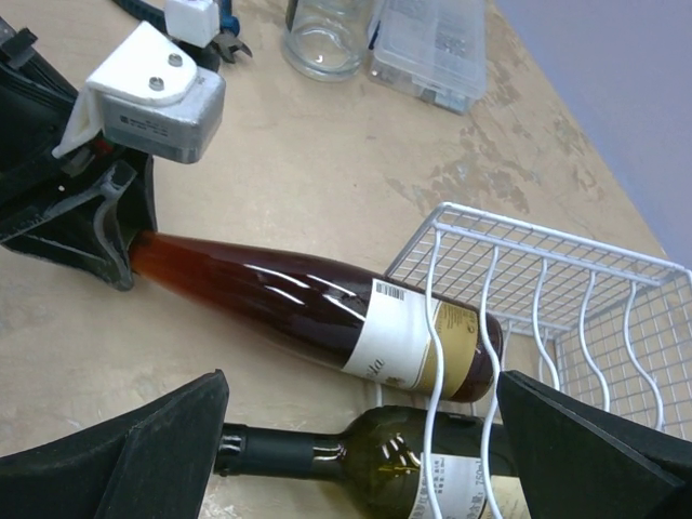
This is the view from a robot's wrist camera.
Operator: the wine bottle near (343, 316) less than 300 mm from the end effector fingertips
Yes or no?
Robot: Yes
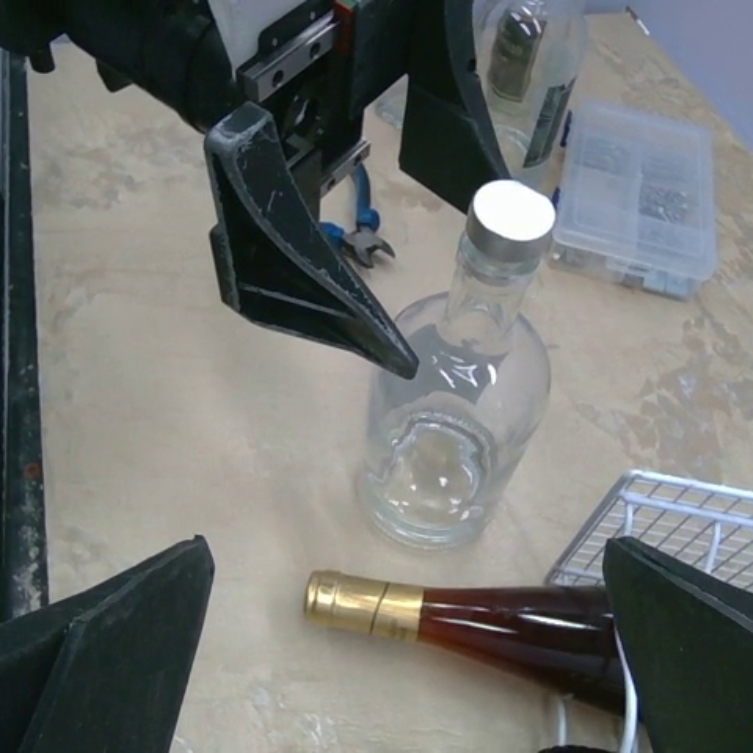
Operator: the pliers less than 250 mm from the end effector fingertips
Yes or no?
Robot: No
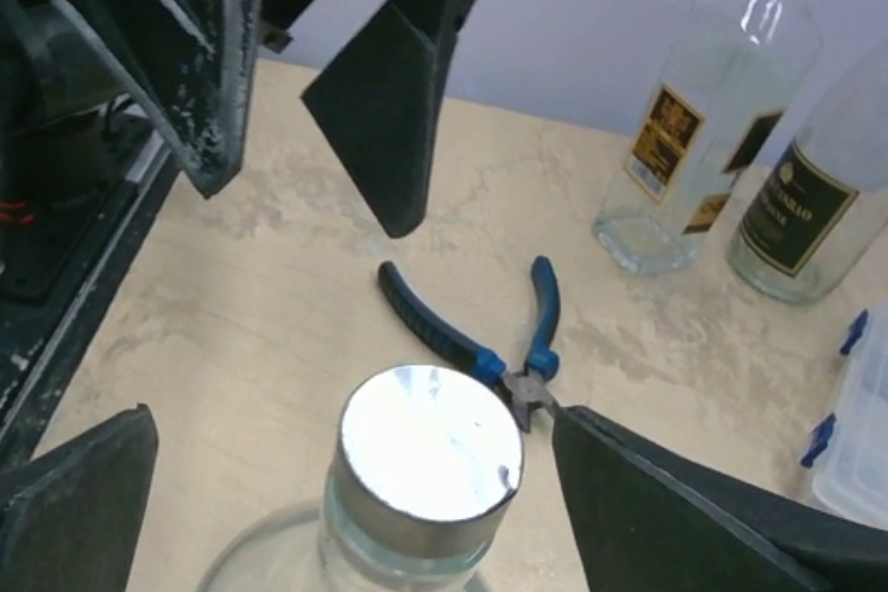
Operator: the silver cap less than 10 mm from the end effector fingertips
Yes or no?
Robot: No
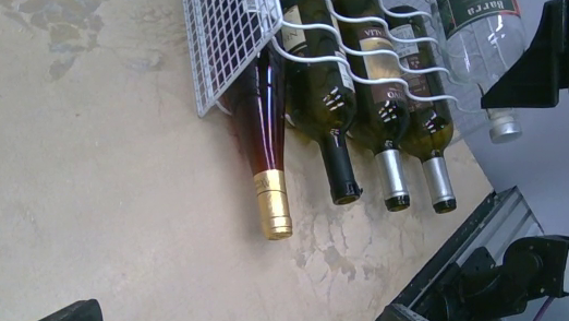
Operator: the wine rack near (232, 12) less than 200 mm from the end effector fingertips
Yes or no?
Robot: No
